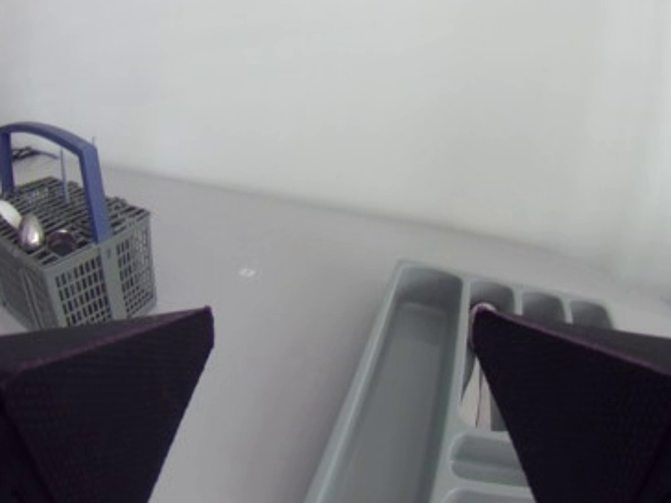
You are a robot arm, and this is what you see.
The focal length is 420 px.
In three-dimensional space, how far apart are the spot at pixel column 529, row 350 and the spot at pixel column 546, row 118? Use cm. 69.7
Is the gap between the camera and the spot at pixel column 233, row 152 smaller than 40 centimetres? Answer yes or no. No.
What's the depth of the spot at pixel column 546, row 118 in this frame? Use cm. 63.9
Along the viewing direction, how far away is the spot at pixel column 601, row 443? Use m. 0.052
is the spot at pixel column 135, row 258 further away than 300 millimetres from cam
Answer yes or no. Yes.
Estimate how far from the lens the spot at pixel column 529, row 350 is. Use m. 0.076
